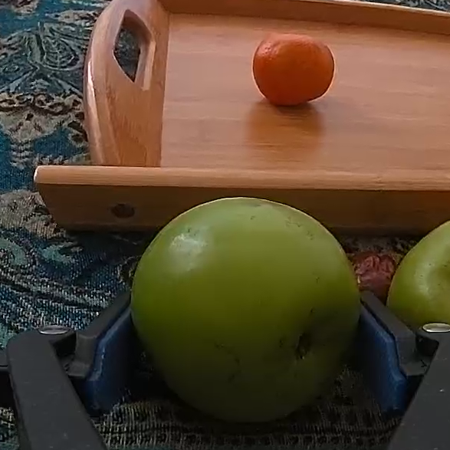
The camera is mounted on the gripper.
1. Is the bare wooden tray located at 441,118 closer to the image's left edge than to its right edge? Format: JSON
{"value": "no"}
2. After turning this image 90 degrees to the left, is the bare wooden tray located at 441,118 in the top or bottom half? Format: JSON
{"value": "top"}
